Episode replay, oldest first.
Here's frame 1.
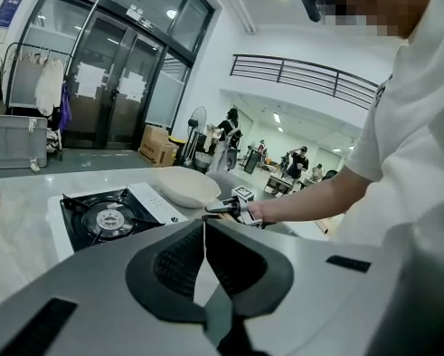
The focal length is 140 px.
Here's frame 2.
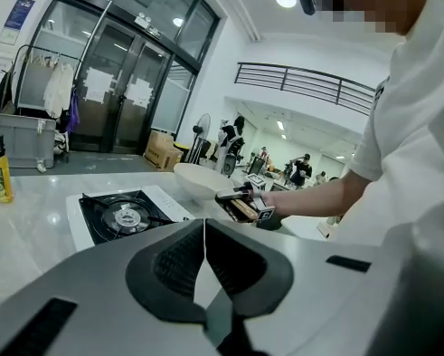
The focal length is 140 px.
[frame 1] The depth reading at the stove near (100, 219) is 0.25 meters.
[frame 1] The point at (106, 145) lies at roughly 2.10 meters from the camera.
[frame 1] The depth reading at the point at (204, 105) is 3.54 meters.
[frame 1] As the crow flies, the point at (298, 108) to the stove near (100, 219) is 4.13 meters.
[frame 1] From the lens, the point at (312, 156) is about 5.26 meters away.
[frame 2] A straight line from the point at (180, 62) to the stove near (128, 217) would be 3.66 meters long.
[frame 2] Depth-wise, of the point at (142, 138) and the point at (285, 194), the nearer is the point at (285, 194).
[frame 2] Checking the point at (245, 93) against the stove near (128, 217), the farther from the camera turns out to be the point at (245, 93).
